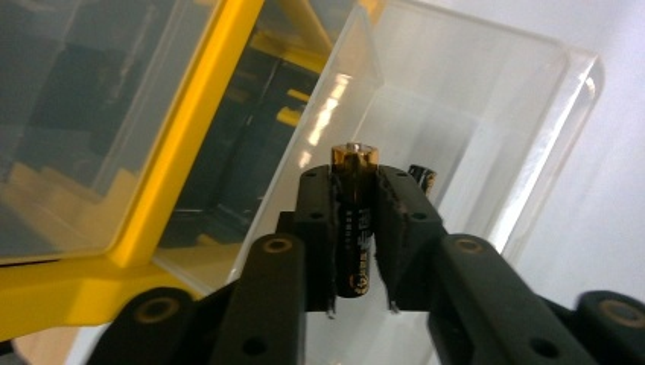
Q1. Camera-to-spot at pixel x=601, y=195 range?
A1. 6.6 in

Q2. Camera-to-spot at pixel x=530, y=266 range?
A2. 6.9 in

Q3. Camera-to-drawer at x=487, y=137 range?
A3. 7.4 in

